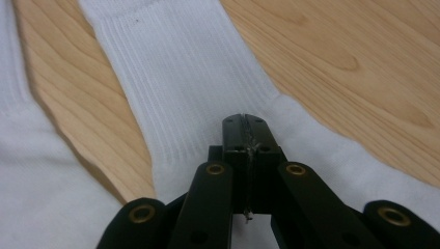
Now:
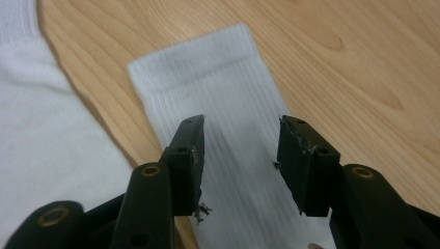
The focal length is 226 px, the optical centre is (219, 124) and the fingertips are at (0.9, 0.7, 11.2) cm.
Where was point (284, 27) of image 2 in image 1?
[294, 53]
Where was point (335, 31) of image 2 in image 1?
[348, 50]
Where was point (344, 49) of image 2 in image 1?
[360, 68]
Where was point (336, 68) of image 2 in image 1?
[356, 91]
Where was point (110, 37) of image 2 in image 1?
[109, 90]
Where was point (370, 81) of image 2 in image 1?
[394, 100]
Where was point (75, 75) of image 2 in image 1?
[76, 138]
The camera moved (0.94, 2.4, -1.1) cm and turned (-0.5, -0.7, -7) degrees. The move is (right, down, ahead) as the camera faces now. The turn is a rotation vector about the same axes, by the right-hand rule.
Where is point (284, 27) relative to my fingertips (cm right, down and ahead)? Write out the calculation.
In image 1: (294, 53)
Lens distortion: small
With the camera's turn undone = (294, 53) rotated by (0.5, 0.7, 7) degrees = (306, 60)
Shift in y = 60 - 27 = 33 px
Pixels from centre = 60 - 124 = -64 px
Depth = (focal length * move down - pixels from centre * move ahead) / shift = (226 * 2.4 - (-64) * (-1.1)) / 33 = (542.4 - 70.4) / 33 = 472 / 33 = 14.3 cm
Right of the camera = (x - centre x) * depth / focal length = (284 - 219) * 14.3 / 226 = 4.1 cm
Down from the camera = (y - centre y) * depth / focal length = (27 - 124) * 14.3 / 226 = -6.1 cm
Offset = (right, down, depth) - fingertips = (4.1, -6.1, 14.3) - (0.9, 0.7, 11.2) = (3.2, -6.8, 3.1) cm
Between the fingers? no
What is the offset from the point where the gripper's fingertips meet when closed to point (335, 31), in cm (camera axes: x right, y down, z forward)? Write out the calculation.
In image 1: (348, 50)
Lens distortion: small
With the camera's turn undone = (348, 50) rotated by (0.5, 0.7, 7) degrees = (360, 64)
Shift in y = 64 - 31 = 33 px
Pixels from centre = 64 - 124 = -60 px
Depth = (focal length * move down - pixels from centre * move ahead) / shift = (226 * 2.4 - (-60) * (-1.1)) / 33 = (542.4 - 66) / 33 = 476.4 / 33 = 14.4 cm
Right of the camera = (x - centre x) * depth / focal length = (335 - 219) * 14.4 / 226 = 7.4 cm
Down from the camera = (y - centre y) * depth / focal length = (31 - 124) * 14.4 / 226 = -5.9 cm
Offset = (right, down, depth) - fingertips = (7.4, -5.9, 14.4) - (0.9, 0.7, 11.2) = (6.5, -6.6, 3.2) cm
Between the fingers? no
